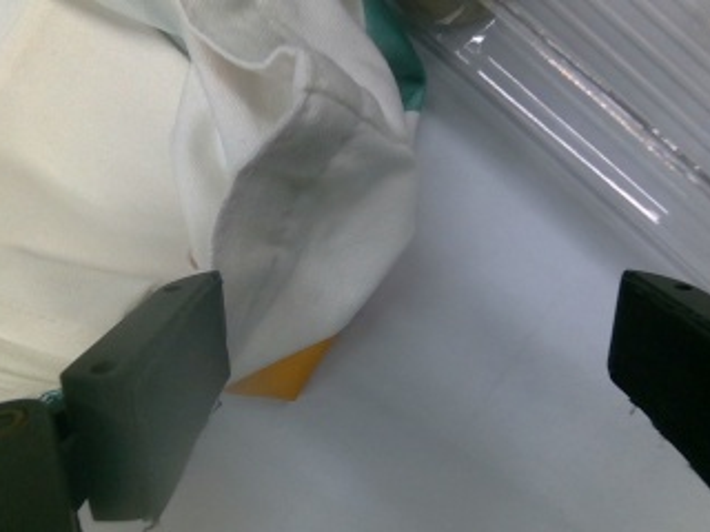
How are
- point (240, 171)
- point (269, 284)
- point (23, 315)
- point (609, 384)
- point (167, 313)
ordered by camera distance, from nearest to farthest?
point (167, 313) → point (240, 171) → point (269, 284) → point (23, 315) → point (609, 384)

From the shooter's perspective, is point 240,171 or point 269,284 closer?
point 240,171

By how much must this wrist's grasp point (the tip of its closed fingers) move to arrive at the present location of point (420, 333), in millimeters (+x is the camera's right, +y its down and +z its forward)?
(15, 23, 94)

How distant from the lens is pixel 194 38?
0.407 ft

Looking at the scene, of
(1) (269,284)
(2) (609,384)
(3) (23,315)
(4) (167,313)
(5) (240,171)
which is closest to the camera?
(4) (167,313)

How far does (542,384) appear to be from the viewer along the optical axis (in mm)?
202

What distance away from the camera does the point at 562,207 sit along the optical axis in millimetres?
191

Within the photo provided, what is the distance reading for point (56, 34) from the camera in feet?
0.670

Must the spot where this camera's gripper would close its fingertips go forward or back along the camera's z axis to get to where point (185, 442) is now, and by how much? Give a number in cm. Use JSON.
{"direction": "back", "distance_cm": 3.3}

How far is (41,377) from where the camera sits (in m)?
0.157

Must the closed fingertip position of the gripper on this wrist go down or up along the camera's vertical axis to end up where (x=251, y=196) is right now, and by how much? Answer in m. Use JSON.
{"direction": "up", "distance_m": 0.022}

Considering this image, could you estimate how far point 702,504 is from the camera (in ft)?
0.657

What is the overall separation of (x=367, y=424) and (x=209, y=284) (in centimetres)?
14.5

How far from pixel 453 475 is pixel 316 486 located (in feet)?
0.209

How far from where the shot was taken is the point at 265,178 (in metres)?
0.107

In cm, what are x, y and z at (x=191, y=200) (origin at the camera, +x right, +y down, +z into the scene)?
(-5.3, -2.1, 15.9)

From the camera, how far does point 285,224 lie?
122 millimetres

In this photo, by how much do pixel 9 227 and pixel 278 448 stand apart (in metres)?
0.154

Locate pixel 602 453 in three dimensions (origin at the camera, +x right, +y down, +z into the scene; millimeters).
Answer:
(107, 81, 203)

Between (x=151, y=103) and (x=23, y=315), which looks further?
(x=151, y=103)

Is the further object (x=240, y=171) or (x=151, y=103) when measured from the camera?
(x=151, y=103)

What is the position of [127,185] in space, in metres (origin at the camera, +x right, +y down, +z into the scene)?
(-0.098, -0.035, 0.212)

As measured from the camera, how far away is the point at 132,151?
0.688ft

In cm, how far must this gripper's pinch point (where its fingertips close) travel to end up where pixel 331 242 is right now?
3.7

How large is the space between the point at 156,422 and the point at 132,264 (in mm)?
163

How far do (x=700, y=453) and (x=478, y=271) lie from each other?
0.127 m

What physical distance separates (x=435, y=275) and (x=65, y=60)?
180 millimetres
